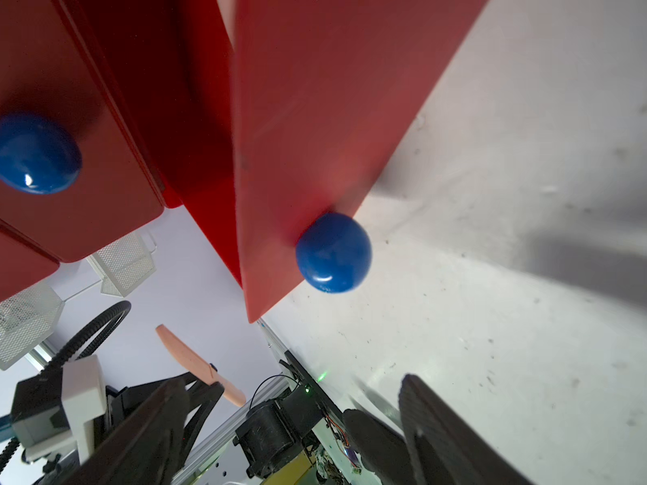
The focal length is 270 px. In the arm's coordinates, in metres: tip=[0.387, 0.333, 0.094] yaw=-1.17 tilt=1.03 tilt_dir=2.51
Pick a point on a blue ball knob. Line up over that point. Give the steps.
Blue ball knob: pixel (335, 245)
Going straight down, the gripper lands at: (430, 275)
Error right in the image ≈ -0.025 m
Error up in the image ≈ 0.027 m
Image right, in the arm's axes = (cos(yaw), sin(yaw)) = (cos(-1.17), sin(-1.17)) = (0.390, -0.921)
Image up, in the arm's axes = (-sin(yaw), cos(yaw)) = (0.921, 0.390)
Move = error right × image right + error up × image up = -0.025 × (0.390, -0.921) + 0.027 × (0.921, 0.390) = (0.015, 0.034) m
Target = tip + move = (0.387, 0.333) + (0.015, 0.034) = (0.402, 0.367) m
Distance to move = √(0.015² + 0.034²) = 0.037 m
Already lined up (within 0.02 m)? 0.037 ≥ 0.02, so no
